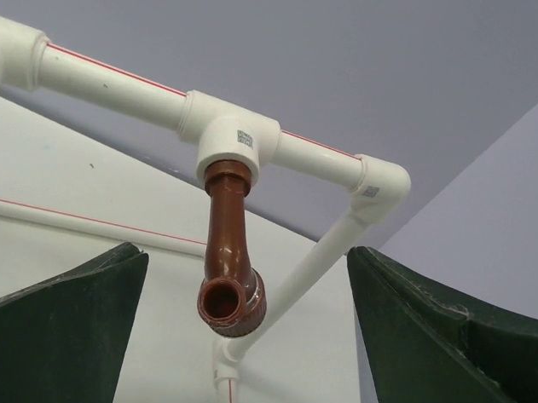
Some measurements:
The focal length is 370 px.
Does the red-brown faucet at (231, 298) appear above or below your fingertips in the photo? below
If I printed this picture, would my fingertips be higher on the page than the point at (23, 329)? yes
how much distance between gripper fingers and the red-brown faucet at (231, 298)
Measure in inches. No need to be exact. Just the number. 1
